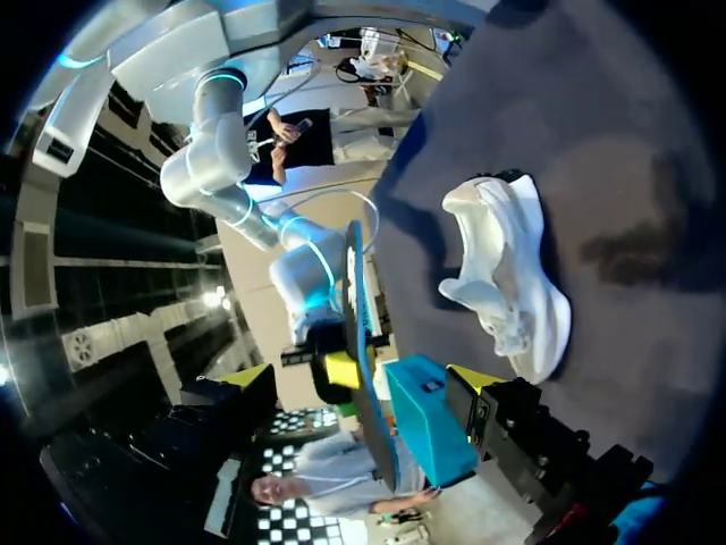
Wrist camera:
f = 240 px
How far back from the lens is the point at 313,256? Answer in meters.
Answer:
about 0.427 m
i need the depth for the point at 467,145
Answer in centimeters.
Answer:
about 33.3 cm
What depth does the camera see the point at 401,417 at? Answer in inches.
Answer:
about 31.8 in
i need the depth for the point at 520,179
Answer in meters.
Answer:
about 0.236 m
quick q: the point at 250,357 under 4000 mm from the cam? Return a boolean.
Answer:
false
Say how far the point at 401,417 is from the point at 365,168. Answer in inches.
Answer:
about 84.2 in
